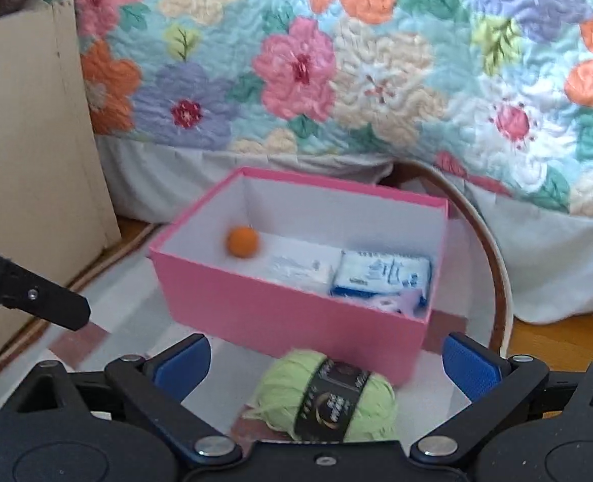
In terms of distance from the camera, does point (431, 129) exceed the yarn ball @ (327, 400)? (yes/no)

yes

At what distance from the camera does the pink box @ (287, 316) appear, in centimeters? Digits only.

34.0

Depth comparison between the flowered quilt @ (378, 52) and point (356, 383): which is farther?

flowered quilt @ (378, 52)

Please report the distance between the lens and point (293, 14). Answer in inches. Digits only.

18.0

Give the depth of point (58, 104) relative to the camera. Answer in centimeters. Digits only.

40.9

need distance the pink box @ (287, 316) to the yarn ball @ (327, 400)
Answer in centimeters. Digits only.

9.1

